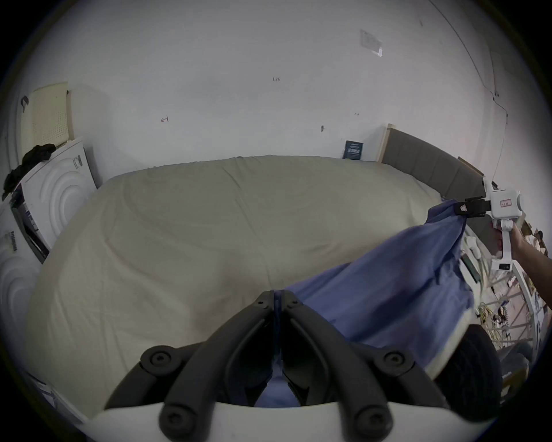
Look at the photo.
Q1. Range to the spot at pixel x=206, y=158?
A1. 887 millimetres

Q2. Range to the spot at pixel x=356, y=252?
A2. 370 millimetres

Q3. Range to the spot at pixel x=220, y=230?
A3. 393 millimetres

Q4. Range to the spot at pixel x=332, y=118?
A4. 914 millimetres

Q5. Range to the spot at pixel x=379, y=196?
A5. 615 millimetres

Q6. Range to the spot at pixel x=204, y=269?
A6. 303 millimetres

